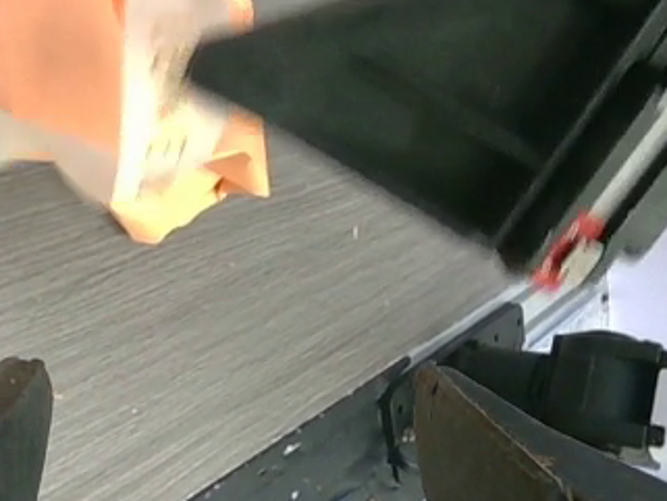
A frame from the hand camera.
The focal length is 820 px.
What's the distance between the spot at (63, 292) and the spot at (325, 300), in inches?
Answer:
Somewhere around 7.3 in.
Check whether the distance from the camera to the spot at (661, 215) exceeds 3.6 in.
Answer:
yes
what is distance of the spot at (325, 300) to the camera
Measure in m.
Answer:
Maybe 0.490 m.
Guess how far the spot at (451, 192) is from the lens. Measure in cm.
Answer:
Roughly 19.3 cm.
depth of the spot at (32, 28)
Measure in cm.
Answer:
Somewhere near 25.6 cm.
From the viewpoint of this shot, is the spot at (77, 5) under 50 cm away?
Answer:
yes
